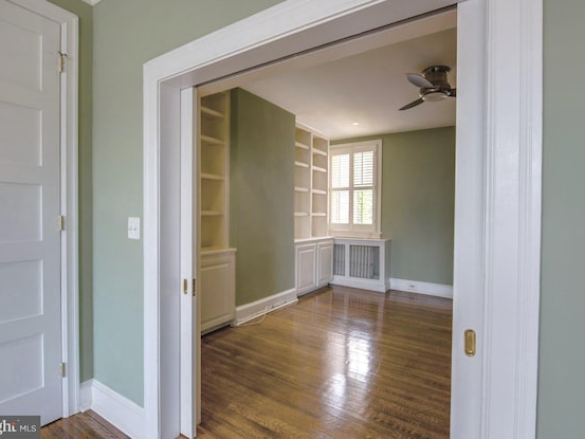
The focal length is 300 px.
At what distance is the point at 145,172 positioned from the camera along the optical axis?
1739 millimetres

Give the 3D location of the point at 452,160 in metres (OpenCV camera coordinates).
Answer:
(2.57, -0.95, 4.74)

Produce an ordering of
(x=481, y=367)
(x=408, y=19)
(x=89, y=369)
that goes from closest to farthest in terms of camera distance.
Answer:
1. (x=481, y=367)
2. (x=408, y=19)
3. (x=89, y=369)

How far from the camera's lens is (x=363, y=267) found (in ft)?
17.6

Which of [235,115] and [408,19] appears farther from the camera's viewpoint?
[235,115]

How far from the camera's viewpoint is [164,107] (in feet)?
5.56

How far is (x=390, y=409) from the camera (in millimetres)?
2076

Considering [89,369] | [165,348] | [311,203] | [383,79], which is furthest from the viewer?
[311,203]

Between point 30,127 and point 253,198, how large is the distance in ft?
7.40

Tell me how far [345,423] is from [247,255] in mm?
2220

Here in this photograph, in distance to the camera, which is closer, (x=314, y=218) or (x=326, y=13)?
(x=326, y=13)

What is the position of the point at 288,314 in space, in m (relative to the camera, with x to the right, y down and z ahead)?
(-0.04, 1.26, 4.02)

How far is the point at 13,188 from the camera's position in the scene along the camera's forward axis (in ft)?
6.01

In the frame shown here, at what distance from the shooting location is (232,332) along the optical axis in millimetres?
3441

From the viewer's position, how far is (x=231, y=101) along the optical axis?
3.59 metres

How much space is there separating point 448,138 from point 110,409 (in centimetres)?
532

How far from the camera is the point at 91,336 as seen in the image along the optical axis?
2.14 meters

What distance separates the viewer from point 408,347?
305cm

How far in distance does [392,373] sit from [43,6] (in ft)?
11.7

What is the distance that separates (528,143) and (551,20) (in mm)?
314

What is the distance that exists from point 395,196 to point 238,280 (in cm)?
325

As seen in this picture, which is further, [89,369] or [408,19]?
[89,369]

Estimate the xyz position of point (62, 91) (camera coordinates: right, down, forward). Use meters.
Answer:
(-1.44, -0.81, 1.99)
